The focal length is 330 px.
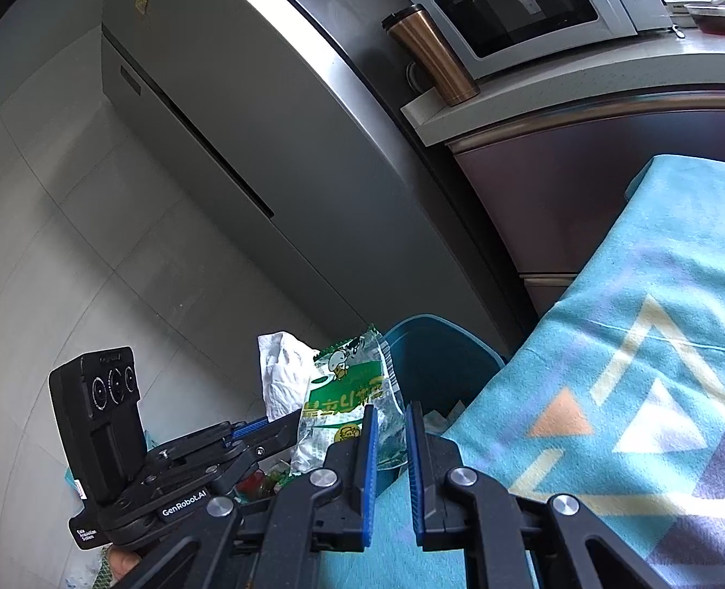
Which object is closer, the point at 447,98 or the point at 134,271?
the point at 447,98

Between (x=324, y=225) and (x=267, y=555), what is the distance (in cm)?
76.4

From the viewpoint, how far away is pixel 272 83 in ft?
1.626

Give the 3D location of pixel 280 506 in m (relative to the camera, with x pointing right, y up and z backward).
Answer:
(-0.019, -0.046, -0.062)

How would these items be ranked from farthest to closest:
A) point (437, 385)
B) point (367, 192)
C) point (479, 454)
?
point (367, 192)
point (437, 385)
point (479, 454)

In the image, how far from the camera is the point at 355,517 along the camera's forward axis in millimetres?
62

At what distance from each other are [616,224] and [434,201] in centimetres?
40.1

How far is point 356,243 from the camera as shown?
75.6 centimetres

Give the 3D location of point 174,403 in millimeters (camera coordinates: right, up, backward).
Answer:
(-731, -392, -1082)

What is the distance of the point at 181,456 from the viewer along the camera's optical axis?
17.5 cm

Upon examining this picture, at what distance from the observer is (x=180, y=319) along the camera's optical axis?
1125 mm

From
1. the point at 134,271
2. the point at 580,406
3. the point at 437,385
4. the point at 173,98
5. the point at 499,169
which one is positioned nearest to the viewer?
the point at 580,406

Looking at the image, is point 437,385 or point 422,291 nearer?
point 437,385

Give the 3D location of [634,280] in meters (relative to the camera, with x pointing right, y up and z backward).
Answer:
(0.162, 0.014, -0.151)

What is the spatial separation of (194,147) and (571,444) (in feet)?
3.419

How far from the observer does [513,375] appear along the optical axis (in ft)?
0.562

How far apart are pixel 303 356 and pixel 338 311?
0.948 meters

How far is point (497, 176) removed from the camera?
50.6 cm

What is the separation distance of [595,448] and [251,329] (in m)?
1.308

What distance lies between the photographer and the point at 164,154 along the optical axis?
96.2cm

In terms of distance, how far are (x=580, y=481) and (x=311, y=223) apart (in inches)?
30.56

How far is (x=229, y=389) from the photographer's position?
4.017 feet

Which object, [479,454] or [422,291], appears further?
[422,291]
